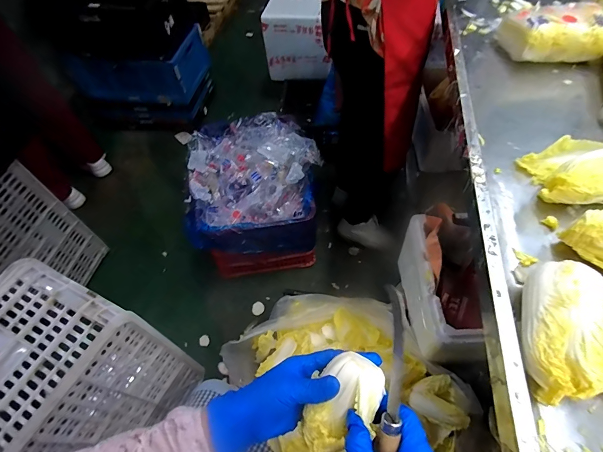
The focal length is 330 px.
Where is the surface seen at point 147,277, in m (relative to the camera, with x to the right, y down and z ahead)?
(-0.665, 0.227, 1.410)

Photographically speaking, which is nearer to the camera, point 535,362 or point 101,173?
point 535,362

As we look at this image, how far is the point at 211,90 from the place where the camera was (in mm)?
2040

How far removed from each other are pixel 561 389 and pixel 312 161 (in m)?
1.013

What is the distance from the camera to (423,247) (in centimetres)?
86.4

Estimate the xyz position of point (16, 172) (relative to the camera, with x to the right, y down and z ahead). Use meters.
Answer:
(-0.859, -0.159, 0.999)

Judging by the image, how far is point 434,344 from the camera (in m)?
0.739

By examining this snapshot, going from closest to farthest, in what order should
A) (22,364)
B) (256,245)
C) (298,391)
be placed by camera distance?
(298,391)
(22,364)
(256,245)

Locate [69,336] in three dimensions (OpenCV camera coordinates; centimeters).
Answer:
(-46.9, 22.5, 65.2)

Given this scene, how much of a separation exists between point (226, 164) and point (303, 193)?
11.88 inches

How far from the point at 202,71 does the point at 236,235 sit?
111.2 cm

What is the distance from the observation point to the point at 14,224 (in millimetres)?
1103

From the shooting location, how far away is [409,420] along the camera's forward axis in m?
0.286

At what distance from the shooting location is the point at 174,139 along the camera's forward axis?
1.933 metres

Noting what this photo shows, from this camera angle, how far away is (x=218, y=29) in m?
2.465

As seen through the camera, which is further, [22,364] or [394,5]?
[394,5]

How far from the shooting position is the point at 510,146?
58.5cm

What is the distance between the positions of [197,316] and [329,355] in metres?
1.041

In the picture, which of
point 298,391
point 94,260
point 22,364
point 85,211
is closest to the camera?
point 298,391

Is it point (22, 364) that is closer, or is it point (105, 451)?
point (105, 451)

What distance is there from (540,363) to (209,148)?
49.66 inches

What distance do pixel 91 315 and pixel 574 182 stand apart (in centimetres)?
87.1

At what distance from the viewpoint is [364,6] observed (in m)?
0.779
